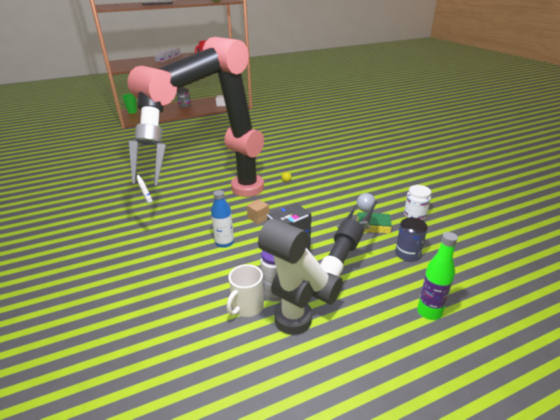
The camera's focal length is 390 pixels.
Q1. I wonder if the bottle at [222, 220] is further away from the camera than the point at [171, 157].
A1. No.

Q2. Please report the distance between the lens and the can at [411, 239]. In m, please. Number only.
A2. 1.08

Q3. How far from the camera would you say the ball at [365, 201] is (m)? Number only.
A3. 1.10

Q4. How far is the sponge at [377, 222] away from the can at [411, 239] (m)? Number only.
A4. 0.17

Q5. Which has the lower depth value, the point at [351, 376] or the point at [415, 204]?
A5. point at [351, 376]

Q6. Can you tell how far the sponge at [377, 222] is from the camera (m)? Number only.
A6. 1.24

